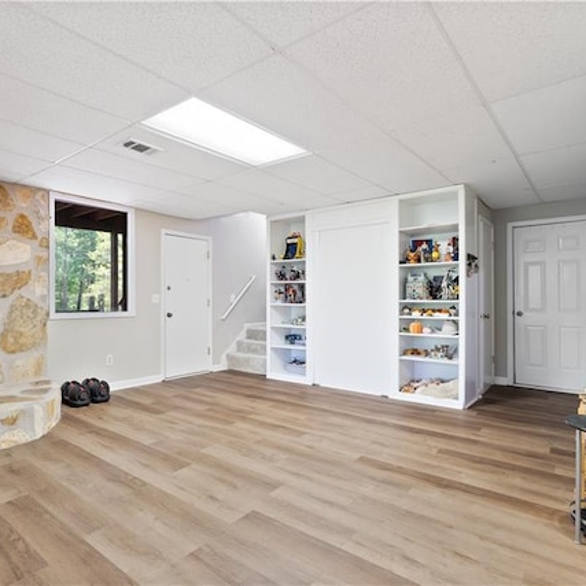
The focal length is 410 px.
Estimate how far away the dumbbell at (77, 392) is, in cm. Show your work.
Endpoints: (60, 394), (89, 394)
True size ≈ 30.4 cm
Size in pixels = 89 − 60 = 29 px
Distance = focal length × true size ÷ size in pixels = 410 × 30.4 ÷ 29 = 429.8 cm
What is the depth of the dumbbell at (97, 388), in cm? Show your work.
Endpoints: (83, 387), (110, 387)
True size ≈ 29.1 cm
Size in pixels = 110 − 83 = 27 px
Distance = focal length × true size ÷ size in pixels = 410 × 29.1 ÷ 27 = 441.9 cm
